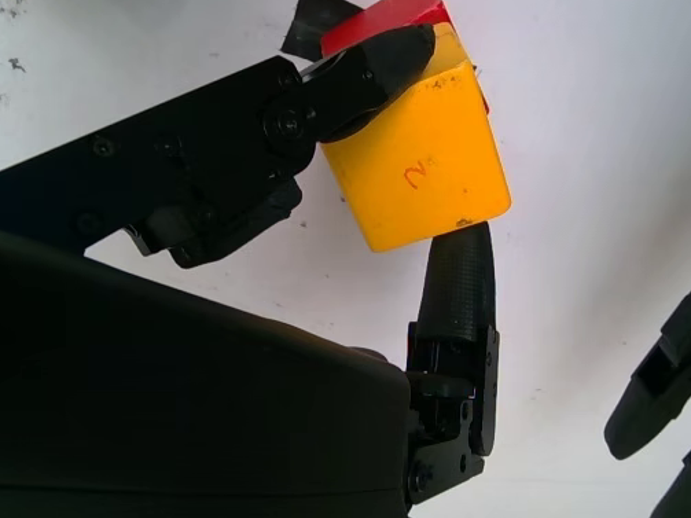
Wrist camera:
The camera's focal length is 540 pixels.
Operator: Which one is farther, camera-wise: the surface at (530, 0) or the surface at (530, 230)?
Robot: the surface at (530, 230)
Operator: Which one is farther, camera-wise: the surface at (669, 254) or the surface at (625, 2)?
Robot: the surface at (669, 254)
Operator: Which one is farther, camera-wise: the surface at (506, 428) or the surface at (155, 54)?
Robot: the surface at (506, 428)
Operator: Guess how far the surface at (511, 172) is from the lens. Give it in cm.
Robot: 28 centimeters
